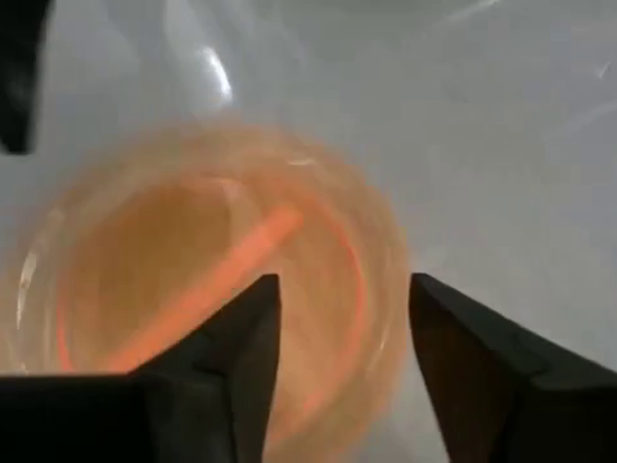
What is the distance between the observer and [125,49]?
266mm

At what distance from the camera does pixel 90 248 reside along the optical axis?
0.19m

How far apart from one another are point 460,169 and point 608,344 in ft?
0.32

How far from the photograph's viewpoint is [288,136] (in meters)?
0.22

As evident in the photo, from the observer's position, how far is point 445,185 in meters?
0.20

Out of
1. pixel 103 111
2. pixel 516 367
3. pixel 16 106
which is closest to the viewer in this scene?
pixel 516 367

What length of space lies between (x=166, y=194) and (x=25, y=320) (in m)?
0.08

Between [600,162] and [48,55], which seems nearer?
[600,162]

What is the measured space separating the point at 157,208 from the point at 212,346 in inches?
5.85

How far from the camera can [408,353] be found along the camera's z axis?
16.5 centimetres

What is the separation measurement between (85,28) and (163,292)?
0.21 metres

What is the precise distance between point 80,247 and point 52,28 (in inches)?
7.23

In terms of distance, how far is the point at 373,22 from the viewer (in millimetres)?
272

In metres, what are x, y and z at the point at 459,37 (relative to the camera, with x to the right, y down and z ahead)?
(0.095, -0.121, 0.261)

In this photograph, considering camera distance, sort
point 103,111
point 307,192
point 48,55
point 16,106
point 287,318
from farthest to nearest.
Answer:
point 48,55
point 103,111
point 307,192
point 287,318
point 16,106

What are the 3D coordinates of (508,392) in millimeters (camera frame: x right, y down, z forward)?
(30, 24, 63)

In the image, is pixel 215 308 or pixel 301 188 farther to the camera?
pixel 301 188

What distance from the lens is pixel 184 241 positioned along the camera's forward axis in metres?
0.19

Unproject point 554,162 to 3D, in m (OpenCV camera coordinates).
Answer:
(0.124, -0.035, 0.211)

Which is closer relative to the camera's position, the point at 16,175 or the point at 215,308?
the point at 215,308

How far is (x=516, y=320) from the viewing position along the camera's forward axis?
0.17 m

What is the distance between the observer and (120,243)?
0.633 feet

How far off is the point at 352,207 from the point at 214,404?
154mm
